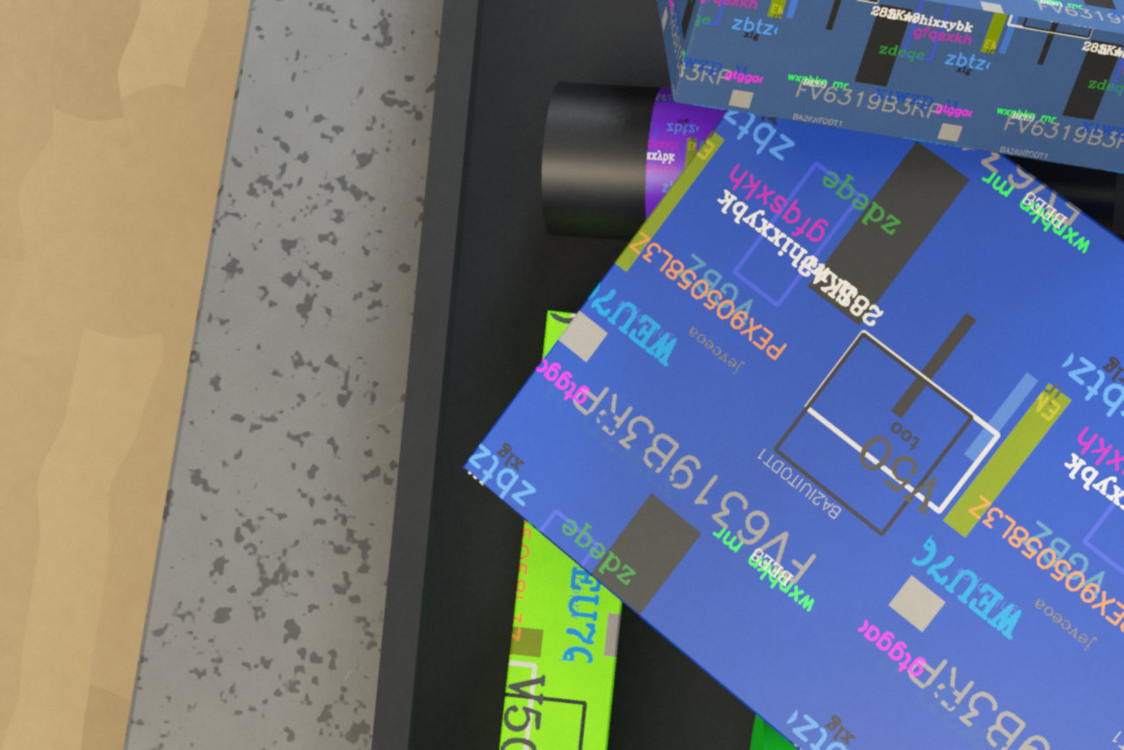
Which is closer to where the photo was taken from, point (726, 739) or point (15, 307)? point (726, 739)
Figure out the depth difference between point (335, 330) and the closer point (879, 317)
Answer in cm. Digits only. 14.5
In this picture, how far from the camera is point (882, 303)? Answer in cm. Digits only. 90.7
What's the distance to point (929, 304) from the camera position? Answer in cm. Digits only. 90.1
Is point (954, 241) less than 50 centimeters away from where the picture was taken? no
